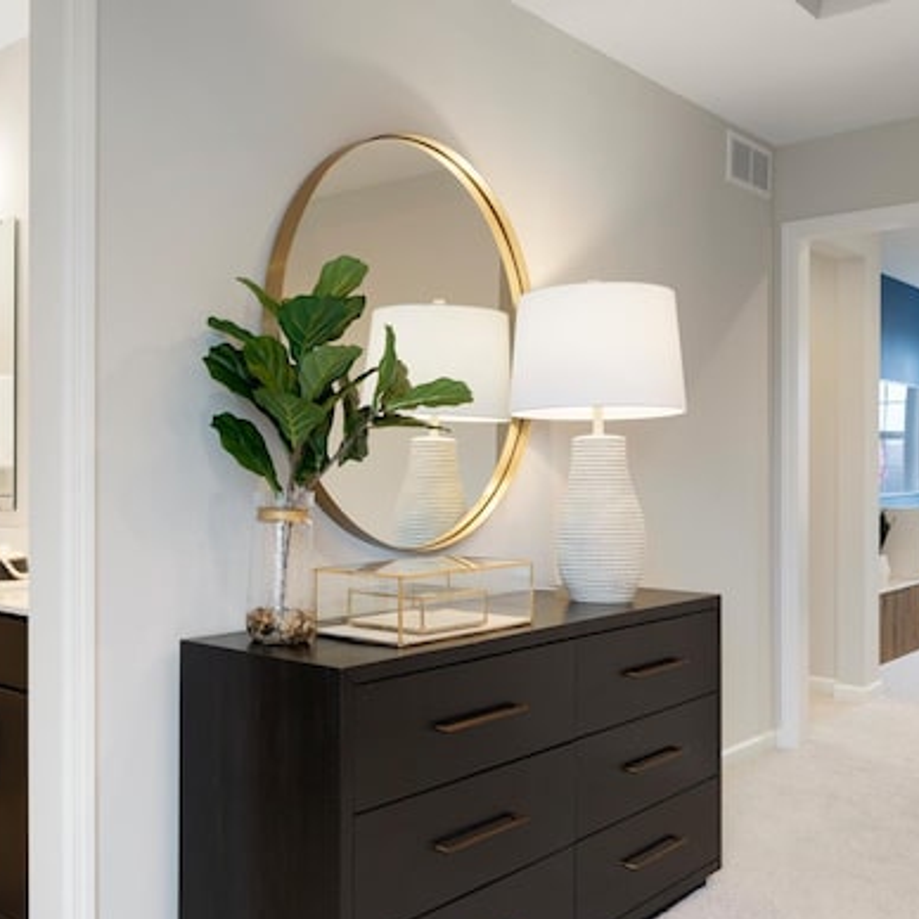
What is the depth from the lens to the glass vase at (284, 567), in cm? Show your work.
Edges: (280, 493), (279, 645)
Actual size across the view ≈ 30.6 cm
Size in pixels = √((280 - 279)² + (645 - 493)²) = 152 px
Focal length ≈ 1090 px
Distance from the camera = focal length · actual size / size in pixels = 1090 · 30.6 / 152 = 219.4 cm
